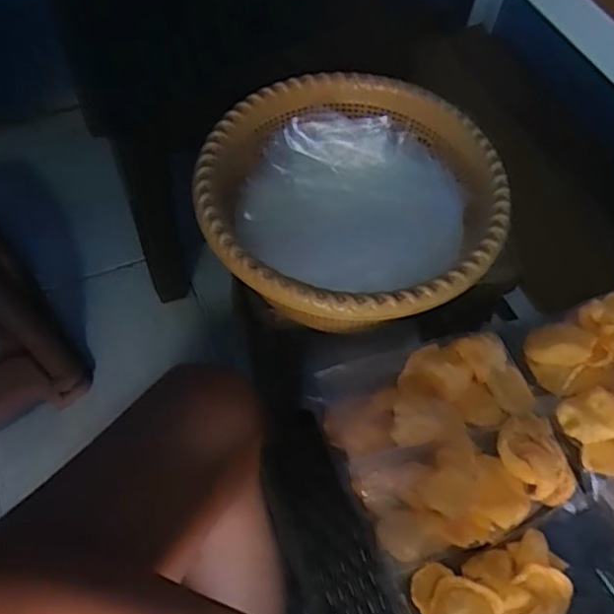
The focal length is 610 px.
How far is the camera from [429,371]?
0.510 m

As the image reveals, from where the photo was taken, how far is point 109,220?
4.586ft

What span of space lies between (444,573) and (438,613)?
0.028 metres

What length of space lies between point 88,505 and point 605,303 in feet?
1.526

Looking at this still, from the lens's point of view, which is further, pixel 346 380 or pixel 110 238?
pixel 110 238

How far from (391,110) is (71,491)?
1.433 feet

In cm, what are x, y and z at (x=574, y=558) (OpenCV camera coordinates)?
(20.8, 19.6, 47.5)

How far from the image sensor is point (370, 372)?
0.523 metres

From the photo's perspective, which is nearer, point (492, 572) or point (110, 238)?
point (492, 572)

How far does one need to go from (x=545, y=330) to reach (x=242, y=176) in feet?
1.036

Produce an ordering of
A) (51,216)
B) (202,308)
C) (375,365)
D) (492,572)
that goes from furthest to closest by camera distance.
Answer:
(51,216) → (202,308) → (375,365) → (492,572)

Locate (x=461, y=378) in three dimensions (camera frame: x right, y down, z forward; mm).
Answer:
(132, 61, 518)

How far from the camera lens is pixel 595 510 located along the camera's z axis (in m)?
0.488

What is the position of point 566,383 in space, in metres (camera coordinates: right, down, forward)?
(0.225, 0.067, 0.530)

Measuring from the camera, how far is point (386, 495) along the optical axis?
1.557 feet

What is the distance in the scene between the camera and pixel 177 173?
1194 mm

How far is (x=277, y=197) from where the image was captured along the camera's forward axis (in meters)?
0.597

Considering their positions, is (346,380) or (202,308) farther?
(202,308)

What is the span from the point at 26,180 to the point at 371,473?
1.158 m

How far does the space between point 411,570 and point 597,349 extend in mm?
249

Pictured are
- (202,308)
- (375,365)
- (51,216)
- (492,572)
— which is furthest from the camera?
(51,216)

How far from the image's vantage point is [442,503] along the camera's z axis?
46.4 cm

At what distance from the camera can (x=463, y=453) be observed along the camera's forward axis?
47.0 centimetres
